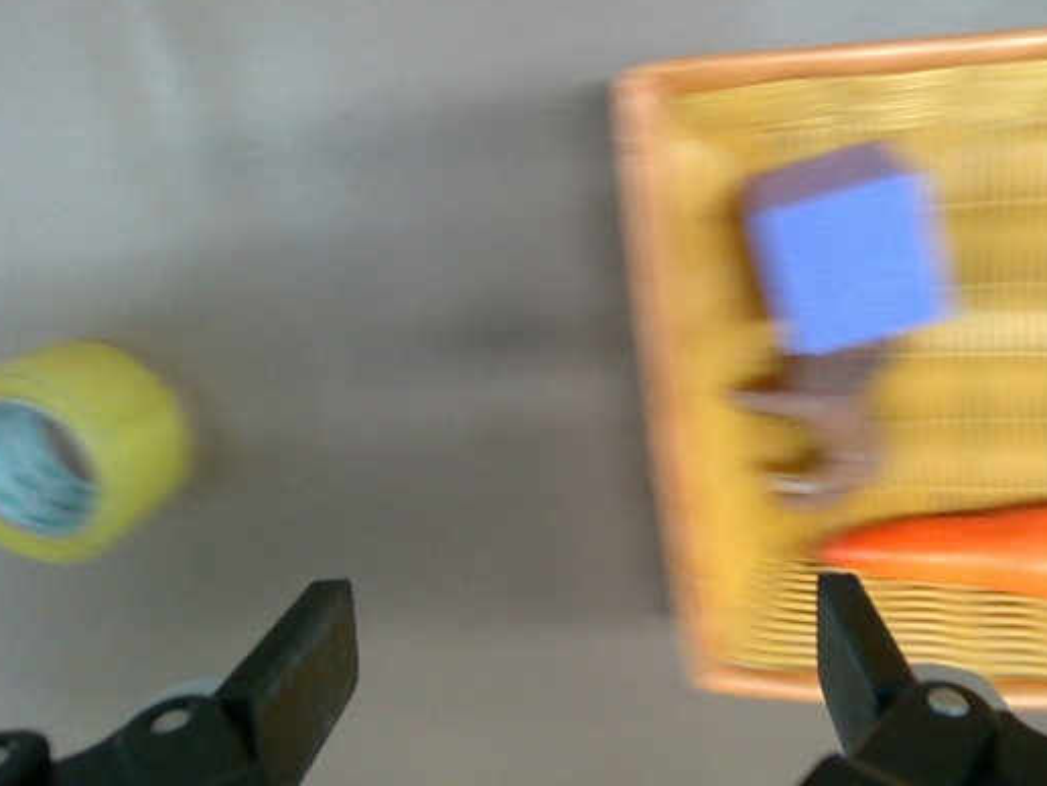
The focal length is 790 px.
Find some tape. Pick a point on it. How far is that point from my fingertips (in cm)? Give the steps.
Where the fingertips would meet: at (590, 587), depth ≈ 16.4 cm
Tape: at (90, 435), depth ≈ 38.7 cm
Forward = object depth - fingertip depth = 38.7 - 16.4 = 22.3 cm
Right of the fingertips ≈ -26.4 cm
Down from the fingertips ≈ 0.7 cm
Distance = √(forward² + right² + down²) = √(22.3² + (-26.4)² + 0.7²) = 34.6 cm
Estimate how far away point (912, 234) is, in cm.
27.9
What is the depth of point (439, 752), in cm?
46.5
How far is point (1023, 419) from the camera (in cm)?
36.9
